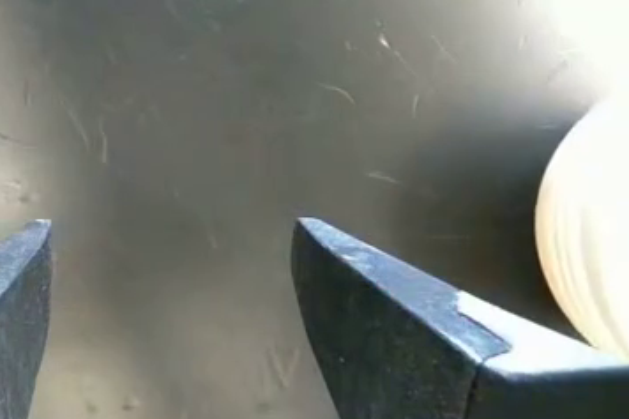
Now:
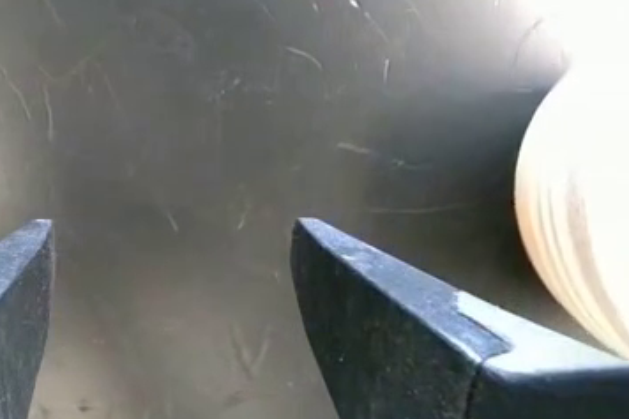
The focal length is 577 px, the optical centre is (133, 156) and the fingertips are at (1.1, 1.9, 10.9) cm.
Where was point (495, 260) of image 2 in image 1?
[516, 286]
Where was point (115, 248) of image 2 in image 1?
[155, 261]
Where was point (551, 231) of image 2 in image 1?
[566, 257]
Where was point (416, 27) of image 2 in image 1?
[444, 67]
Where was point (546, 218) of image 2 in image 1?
[562, 244]
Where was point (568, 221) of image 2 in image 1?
[581, 250]
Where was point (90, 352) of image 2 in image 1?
[127, 355]
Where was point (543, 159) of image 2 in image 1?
[561, 189]
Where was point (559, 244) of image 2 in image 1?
[572, 270]
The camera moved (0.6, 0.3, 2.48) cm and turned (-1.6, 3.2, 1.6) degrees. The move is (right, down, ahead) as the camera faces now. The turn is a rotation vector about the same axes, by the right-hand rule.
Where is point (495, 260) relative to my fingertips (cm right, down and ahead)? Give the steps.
Match in image 1: (516, 286)
Lens distortion: small, but the point shifts too little to triangulate reliably
Estimated depth ≈ 24.7 cm
Right of the camera ≈ 15.7 cm
Down from the camera ≈ 4.5 cm
From the fingertips = (right, down, depth) − fingertips = (15.7, 4.5, 24.7) − (1.1, 1.9, 10.9) = (14.6, 2.6, 13.8) cm
Between the fingers? no
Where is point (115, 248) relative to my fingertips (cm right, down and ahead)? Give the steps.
Match in image 1: (155, 261)
Lens distortion: small, but the point shifts too little to triangulate reliably
Estimated depth ≈ 23.4 cm
Right of the camera = (x − centre x) × depth / focal length = (115 − 133) × 23.4 / 577 = -0.7 cm
Down from the camera = (y − centre y) × depth / focal length = (248 − 156) × 23.4 / 577 = 3.7 cm
From the fingertips = (right, down, depth) − fingertips = (-0.7, 3.7, 23.4) − (1.1, 1.9, 10.9) = (-1.8, 1.8, 12.5) cm
Between the fingers? no
